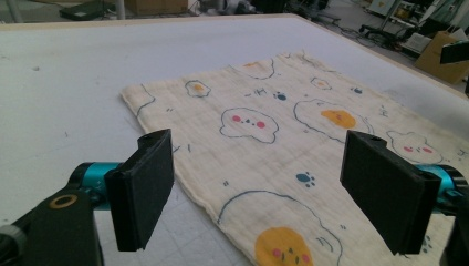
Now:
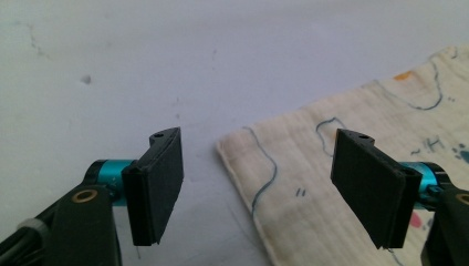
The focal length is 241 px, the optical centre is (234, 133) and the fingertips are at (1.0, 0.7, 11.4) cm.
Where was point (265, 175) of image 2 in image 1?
[147, 102]
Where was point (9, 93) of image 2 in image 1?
out of view
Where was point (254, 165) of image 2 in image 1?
[141, 97]
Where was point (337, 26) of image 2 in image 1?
[211, 42]
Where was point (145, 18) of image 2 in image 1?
[80, 41]
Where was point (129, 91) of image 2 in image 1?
[66, 73]
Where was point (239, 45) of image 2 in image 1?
[143, 52]
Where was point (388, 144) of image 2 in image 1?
[232, 92]
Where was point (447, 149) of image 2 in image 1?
[268, 93]
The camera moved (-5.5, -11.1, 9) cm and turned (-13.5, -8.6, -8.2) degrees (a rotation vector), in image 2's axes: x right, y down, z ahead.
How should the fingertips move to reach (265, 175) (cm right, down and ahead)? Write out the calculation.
Match in image 1: (147, 102)
Lens distortion: small
Corrected for the turn = (147, 102) rotated by (13.5, 8.6, 8.2) degrees = (191, 34)
Disparity in y = 34 - 175 = -141 px
Pixels from centre = 34 - 133 = -99 px
Depth = (focal length * move down - pixels from centre * move ahead) / disparity = (241 * (-11.1) - (-99) * 9) / (-141) = (-2675.1 - (-891)) / (-141) = -1784.1 / (-141) = 12.7 cm
Right of the camera = (x - centre x) * depth / focal length = (265 - 234) * 12.7 / 241 = 1.6 cm
Down from the camera = (y - centre y) * depth / focal length = (175 - 133) * 12.7 / 241 = 2.2 cm
Offset = (right, down, depth) - fingertips = (1.6, 2.2, 12.7) - (1.0, 0.7, 11.4) = (0.6, 1.5, 1.3) cm
Is that point where the fingertips would close? no
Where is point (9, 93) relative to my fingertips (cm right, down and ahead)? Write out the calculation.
Match in image 1: out of view, so can't triangulate
Estimated depth ≈ 12.9 cm
Right of the camera ≈ -12.2 cm
Down from the camera ≈ -2.1 cm
Offset = (right, down, depth) - fingertips = (-12.2, -2.1, 12.9) - (1.0, 0.7, 11.4) = (-13.2, -2.8, 1.5) cm
Is that point where the fingertips would close? no
